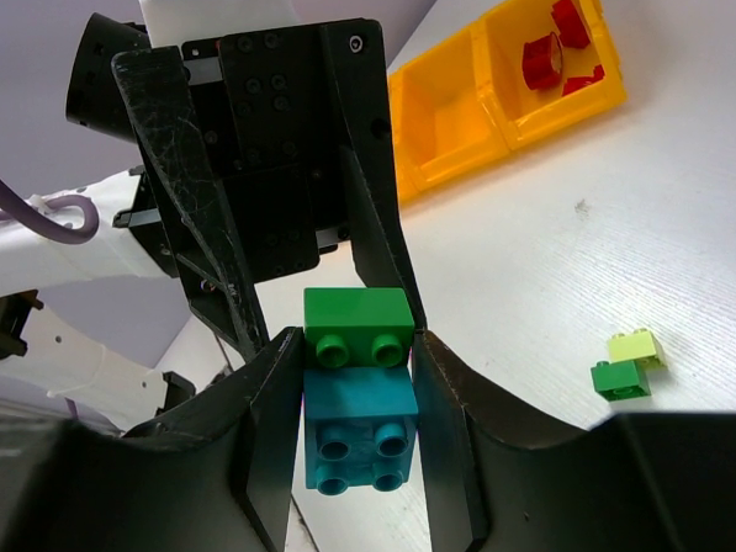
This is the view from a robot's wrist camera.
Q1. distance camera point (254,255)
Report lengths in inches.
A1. 8.2 in.

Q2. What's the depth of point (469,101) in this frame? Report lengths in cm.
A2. 64.4 cm.

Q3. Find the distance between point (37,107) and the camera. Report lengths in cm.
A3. 62.9 cm.

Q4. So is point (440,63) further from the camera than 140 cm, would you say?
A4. No.

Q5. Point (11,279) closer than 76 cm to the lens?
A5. Yes.

